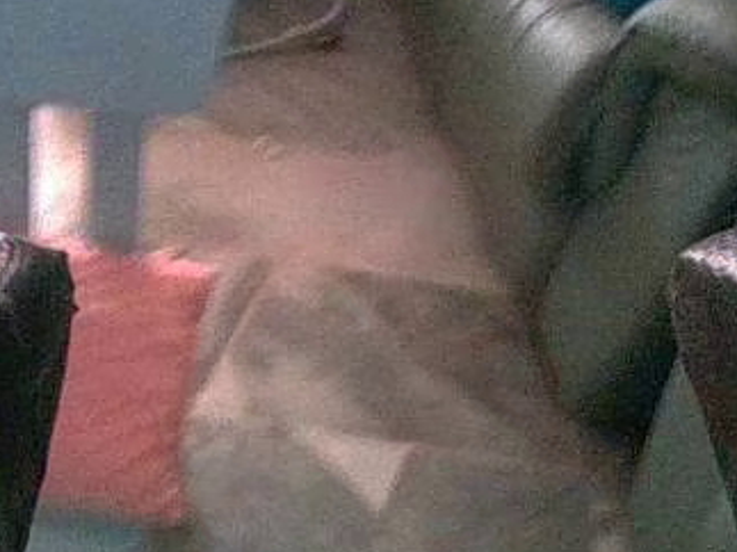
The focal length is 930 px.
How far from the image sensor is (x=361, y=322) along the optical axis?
1.192 m

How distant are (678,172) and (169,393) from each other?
50.4cm

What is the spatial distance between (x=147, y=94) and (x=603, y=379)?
1.891ft

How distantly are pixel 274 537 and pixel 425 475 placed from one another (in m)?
0.183

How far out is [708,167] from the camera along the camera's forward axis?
830mm

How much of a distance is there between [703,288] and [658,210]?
82.8 cm

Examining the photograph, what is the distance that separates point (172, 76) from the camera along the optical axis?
0.684m

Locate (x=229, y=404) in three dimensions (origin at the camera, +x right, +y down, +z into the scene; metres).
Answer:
(-0.158, 0.145, 1.062)

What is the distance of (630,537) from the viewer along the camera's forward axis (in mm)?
968

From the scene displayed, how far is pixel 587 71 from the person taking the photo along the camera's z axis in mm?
947

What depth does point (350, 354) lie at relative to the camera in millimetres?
1149

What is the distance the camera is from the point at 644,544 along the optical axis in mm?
929

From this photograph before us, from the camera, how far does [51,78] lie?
0.672 metres

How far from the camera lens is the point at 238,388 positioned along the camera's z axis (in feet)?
3.544

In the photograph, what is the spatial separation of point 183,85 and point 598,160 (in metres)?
0.471

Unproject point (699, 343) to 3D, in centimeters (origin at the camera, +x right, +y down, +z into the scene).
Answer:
(3.5, 0.7, 10.2)

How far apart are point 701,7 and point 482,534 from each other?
56.1cm

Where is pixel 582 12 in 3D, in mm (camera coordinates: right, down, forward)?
(235, -290, 1017)
